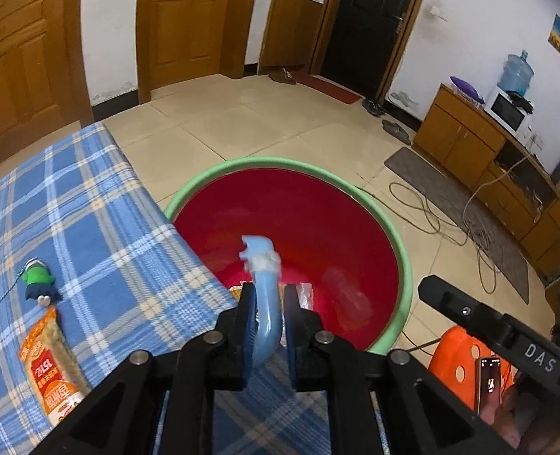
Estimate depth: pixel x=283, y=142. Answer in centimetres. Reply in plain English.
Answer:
Measured from the camera, pixel x=283, y=142 is 129.4 cm away.
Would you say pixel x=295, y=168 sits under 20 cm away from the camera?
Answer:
no
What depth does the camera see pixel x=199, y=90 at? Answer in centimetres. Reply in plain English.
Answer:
The distance from the camera to pixel x=199, y=90 is 160.7 cm.
